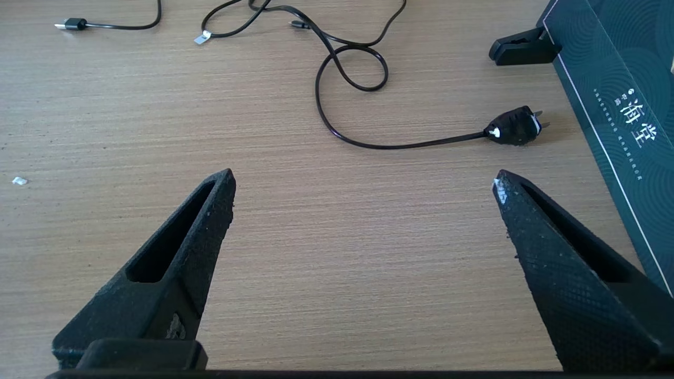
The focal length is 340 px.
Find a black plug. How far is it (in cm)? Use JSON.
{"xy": [513, 129], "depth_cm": 28.3}
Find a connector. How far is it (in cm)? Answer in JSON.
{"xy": [73, 24], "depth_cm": 34.6}
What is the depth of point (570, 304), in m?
0.08
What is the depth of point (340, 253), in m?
0.25
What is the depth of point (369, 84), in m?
0.32
